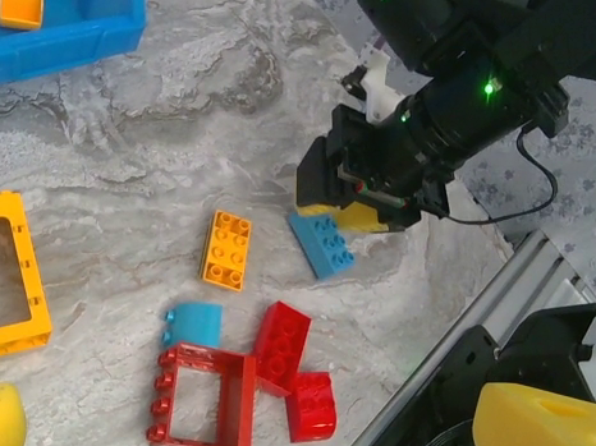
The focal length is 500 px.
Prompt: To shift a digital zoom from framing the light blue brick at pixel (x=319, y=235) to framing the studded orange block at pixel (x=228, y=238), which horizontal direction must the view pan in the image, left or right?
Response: Left

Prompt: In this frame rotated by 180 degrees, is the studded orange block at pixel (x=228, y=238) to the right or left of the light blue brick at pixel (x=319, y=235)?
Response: Right

